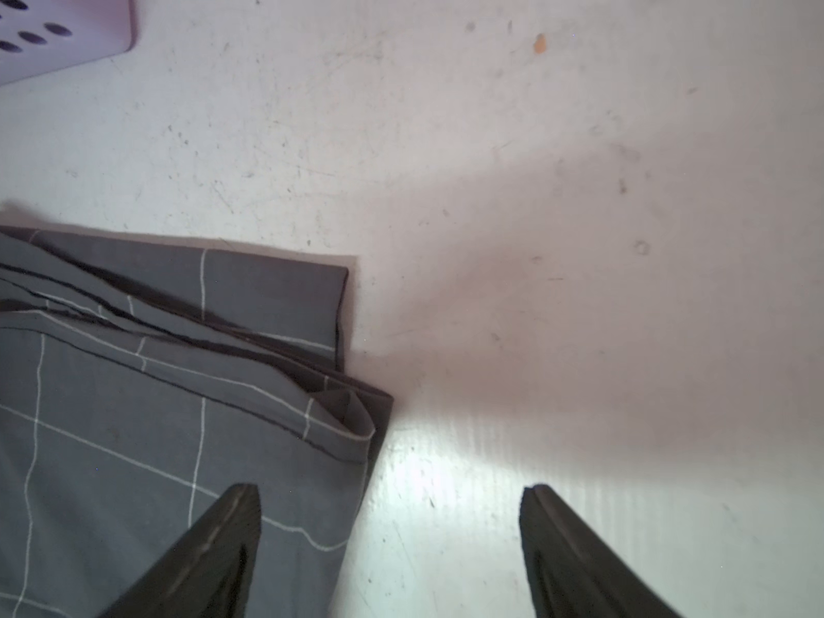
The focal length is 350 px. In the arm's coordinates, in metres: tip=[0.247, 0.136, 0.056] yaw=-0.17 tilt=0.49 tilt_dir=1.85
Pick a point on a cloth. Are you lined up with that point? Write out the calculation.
Cloth: at (143, 365)
Where the gripper would land: (429, 435)
Offset right in the picture ≈ -0.131 m
Offset up in the picture ≈ 0.022 m
Picture right, in the arm's axes = (cos(yaw), sin(yaw)) = (cos(-0.17), sin(-0.17)) = (0.986, -0.169)
Picture up, in the arm's axes = (-sin(yaw), cos(yaw)) = (0.169, 0.986)
Move = offset right × picture right + offset up × picture up = -0.131 × (0.986, -0.169) + 0.022 × (0.169, 0.986) = (-0.125, 0.044) m
Goal = tip + move = (0.247, 0.136) + (-0.125, 0.044) = (0.122, 0.180) m
Distance to move = √((-0.125)² + 0.044²) = 0.133 m
Lined up (within 0.02 m)? 0.133 ≥ 0.02, so no
